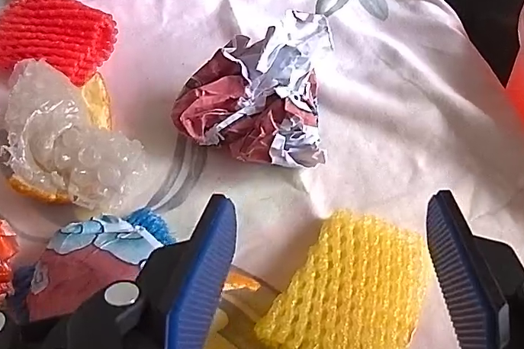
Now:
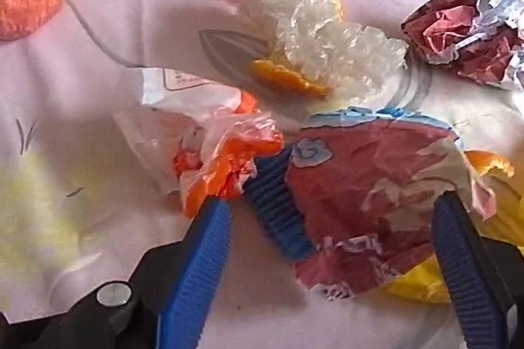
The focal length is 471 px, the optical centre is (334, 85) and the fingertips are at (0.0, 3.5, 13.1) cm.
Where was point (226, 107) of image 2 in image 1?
out of view
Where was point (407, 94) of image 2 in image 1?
[174, 184]
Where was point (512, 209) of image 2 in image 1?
[248, 332]
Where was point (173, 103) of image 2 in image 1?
out of view
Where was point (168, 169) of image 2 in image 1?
out of view
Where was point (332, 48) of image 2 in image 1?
[67, 159]
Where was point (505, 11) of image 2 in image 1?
[283, 72]
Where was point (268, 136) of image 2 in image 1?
out of view
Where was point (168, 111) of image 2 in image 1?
out of view
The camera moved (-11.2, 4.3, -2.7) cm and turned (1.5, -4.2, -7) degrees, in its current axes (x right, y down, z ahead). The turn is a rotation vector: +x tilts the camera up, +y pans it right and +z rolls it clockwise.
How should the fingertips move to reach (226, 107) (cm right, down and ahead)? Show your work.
Match in image 1: out of view, so can't triangulate
Depth by eye ~ 18.5 cm
Right of the camera = (x - centre x) * depth / focal length = (226 - 334) * 18.5 / 471 = -4.2 cm
Down from the camera = (y - centre y) * depth / focal length = (107 - 85) * 18.5 / 471 = 0.9 cm
From the fingertips = (right, down, depth) - fingertips = (-4.2, 0.9, 18.5) - (0.0, 3.5, 13.1) = (-4.2, -2.6, 5.4) cm
Would closing now pinch that exact spot? no
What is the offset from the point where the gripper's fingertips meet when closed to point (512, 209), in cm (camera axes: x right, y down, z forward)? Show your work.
Match in image 1: (248, 332)
Lens distortion: too large to triangulate
Depth by eye ~ 20.8 cm
Right of the camera ~ 8.5 cm
Down from the camera ~ 5.9 cm
From the fingertips = (right, down, depth) - fingertips = (8.5, 5.9, 20.8) - (0.0, 3.5, 13.1) = (8.5, 2.4, 7.7) cm
Would closing now pinch that exact spot? no
